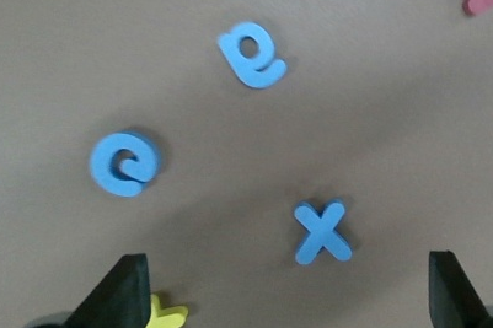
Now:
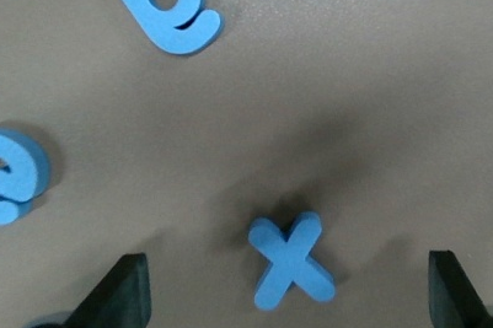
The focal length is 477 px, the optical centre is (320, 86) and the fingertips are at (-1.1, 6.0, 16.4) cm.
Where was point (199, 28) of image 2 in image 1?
[272, 72]
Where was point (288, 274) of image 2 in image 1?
[320, 241]
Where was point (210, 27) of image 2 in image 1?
[279, 71]
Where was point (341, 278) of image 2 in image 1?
[356, 245]
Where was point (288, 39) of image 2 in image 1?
[329, 81]
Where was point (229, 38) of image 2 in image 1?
[289, 78]
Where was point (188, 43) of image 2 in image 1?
[263, 81]
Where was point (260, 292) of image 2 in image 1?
[299, 253]
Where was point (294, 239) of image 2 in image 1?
[325, 216]
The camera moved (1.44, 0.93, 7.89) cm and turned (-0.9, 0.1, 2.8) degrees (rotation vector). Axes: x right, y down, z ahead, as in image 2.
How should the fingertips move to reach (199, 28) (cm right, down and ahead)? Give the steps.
Same point in image 1: (272, 72)
Lens distortion: small
Corrected for the turn = (272, 72) rotated by (0.9, -0.1, -2.8) degrees = (270, 67)
Shift in x = 270 − 199 = 71 px
Pixels from centre = 270 − 320 = -50 px
Depth = (focal length × move right − pixels from centre × move ahead) / shift = (477 × 1.44 − (-50) × 7.89) / 71 = (686.88 − (-394.5)) / 71 = 1081.38 / 71 = 15.2 cm
Right of the camera = (x − centre x) × depth / focal length = (199 − 320) × 15.2 / 477 = -3.9 cm
Down from the camera = (y − centre y) × depth / focal length = (28 − 86) × 15.2 / 477 = -1.8 cm
Offset = (right, down, depth) − fingertips = (-3.9, -1.8, 15.2) − (-1.1, 6.0, 16.4) = (-2.8, -7.8, -1.2) cm
Between the fingers? no
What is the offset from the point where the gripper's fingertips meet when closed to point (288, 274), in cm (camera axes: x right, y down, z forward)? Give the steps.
Same point in image 1: (320, 241)
Lens distortion: small
Corrected for the turn = (320, 241) rotated by (0.9, -0.1, -2.8) degrees = (327, 233)
Shift in y = 233 − 274 = -41 px
Pixels from centre = 233 − 86 = 147 px
Depth = (focal length × move down − pixels from centre × move ahead) / shift = (477 × 0.93 − 147 × 7.89) / (-41) = (443.61 − 1159.83) / (-41) = -716.22 / (-41) = 17.5 cm
Right of the camera = (x − centre x) × depth / focal length = (288 − 320) × 17.5 / 477 = -1.2 cm
Down from the camera = (y − centre y) × depth / focal length = (274 − 86) × 17.5 / 477 = 6.9 cm
Offset = (right, down, depth) − fingertips = (-1.2, 6.9, 17.5) − (-1.1, 6.0, 16.4) = (-0.1, 0.9, 1.1) cm
Between the fingers? maybe
